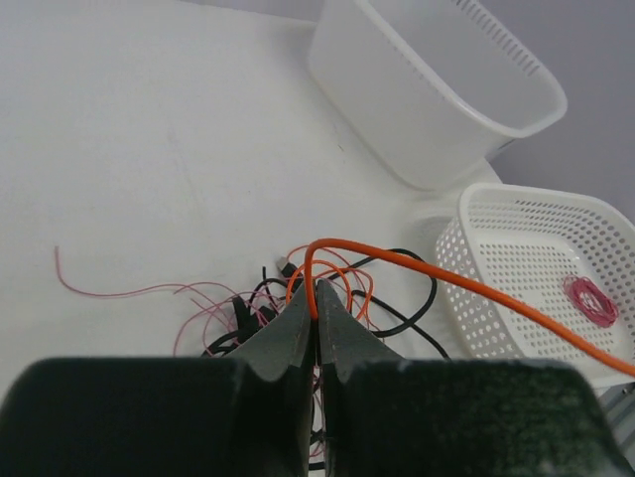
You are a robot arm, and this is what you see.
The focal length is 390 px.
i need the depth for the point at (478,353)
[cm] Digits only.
41.1
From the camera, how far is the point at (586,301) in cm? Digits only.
55.1
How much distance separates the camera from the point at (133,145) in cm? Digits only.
39.9
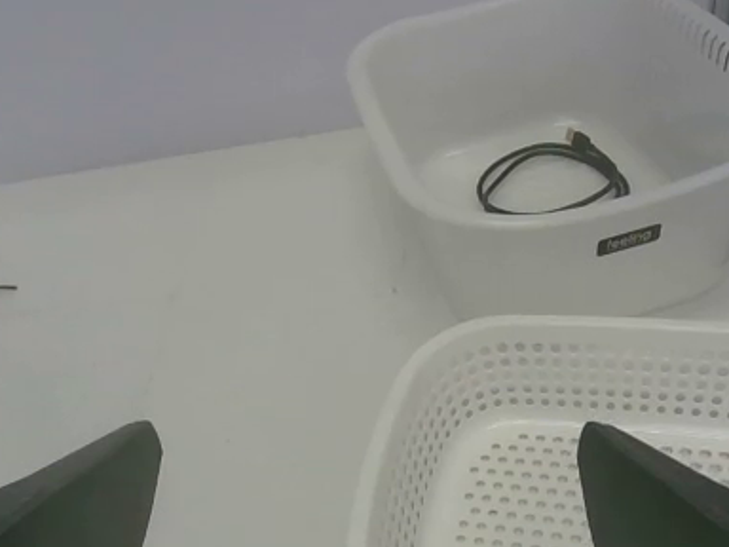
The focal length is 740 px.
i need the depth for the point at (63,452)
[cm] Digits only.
59.0
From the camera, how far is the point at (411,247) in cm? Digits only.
70.1
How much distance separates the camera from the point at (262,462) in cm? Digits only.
54.5
